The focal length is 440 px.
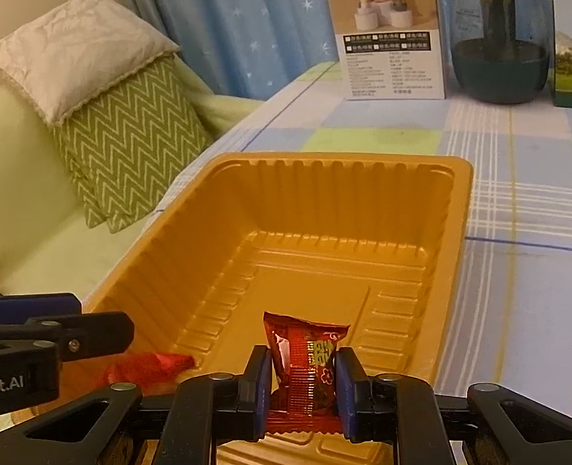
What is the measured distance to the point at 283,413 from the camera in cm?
12.5

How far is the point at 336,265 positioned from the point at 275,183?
3.32 inches

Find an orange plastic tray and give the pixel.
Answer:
[452, 209]

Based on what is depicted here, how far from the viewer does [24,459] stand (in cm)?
5.6

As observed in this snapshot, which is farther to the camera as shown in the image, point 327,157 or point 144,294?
point 327,157

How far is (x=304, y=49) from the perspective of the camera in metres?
1.075

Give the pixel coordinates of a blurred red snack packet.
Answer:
(150, 366)

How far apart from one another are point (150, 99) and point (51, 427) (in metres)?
1.169

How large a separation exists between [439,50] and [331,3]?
0.145 m

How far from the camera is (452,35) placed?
486 millimetres

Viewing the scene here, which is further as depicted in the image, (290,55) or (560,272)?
(290,55)

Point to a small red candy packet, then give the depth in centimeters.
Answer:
(307, 358), 13.8 centimeters

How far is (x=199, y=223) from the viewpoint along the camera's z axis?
34.6cm

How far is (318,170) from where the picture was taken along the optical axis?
13.33 inches

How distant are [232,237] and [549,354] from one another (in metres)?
0.261

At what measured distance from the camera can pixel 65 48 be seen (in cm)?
99.7

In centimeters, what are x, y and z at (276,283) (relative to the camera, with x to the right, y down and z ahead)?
(-0.7, 3.8, 33.5)

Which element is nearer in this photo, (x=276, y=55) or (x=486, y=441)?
(x=486, y=441)

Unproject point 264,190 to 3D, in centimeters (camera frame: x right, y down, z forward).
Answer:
(-1.8, -3.5, 36.8)

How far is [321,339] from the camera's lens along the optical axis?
5.65 inches
